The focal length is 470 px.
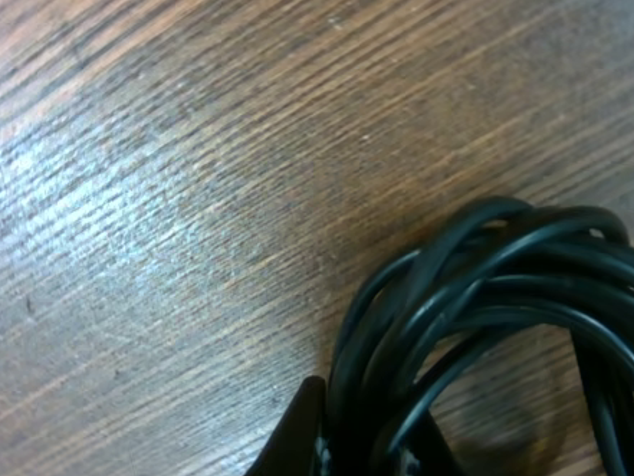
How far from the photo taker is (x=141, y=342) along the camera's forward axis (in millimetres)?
105

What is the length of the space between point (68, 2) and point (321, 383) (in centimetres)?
8.4

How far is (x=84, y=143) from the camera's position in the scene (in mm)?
94

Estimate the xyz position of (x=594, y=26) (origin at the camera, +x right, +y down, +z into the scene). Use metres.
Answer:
(0.051, -0.039, 0.080)

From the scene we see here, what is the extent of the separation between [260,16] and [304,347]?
67 millimetres

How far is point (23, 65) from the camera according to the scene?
3.60 inches

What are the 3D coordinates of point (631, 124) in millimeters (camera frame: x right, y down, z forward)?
(61, -22, 84)

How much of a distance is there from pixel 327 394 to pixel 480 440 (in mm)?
44

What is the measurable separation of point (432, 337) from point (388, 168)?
3.3 centimetres

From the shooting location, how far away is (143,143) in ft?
0.307

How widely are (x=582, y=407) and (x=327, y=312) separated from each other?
0.063 metres

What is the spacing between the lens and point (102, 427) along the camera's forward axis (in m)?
0.112

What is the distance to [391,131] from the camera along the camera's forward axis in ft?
0.291

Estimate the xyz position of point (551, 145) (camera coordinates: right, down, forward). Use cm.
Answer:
(4.6, -1.8, 8.7)

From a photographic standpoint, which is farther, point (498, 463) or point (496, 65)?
point (498, 463)

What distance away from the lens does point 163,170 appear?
95 millimetres

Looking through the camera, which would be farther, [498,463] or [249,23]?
[498,463]

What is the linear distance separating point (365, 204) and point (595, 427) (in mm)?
67

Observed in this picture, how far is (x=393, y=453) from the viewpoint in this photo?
0.072 metres

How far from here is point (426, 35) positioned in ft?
0.274
